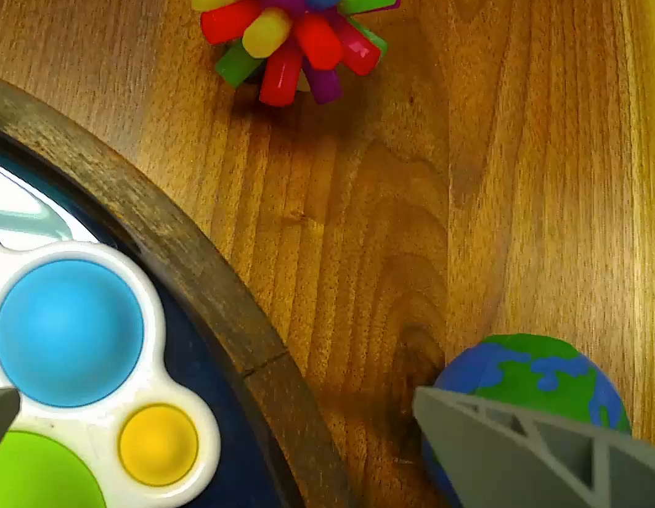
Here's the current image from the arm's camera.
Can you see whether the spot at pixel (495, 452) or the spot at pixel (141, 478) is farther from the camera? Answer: The spot at pixel (141, 478) is the farther one.
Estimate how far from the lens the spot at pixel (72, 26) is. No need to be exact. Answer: Around 226 mm.
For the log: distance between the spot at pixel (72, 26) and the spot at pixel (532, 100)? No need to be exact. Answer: Straight line: 203 mm.
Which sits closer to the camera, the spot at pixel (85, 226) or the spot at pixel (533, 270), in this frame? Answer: The closer one is the spot at pixel (85, 226).
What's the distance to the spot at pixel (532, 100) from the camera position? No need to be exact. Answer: 276 mm from the camera.
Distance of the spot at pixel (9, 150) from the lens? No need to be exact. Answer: Close to 176 mm.
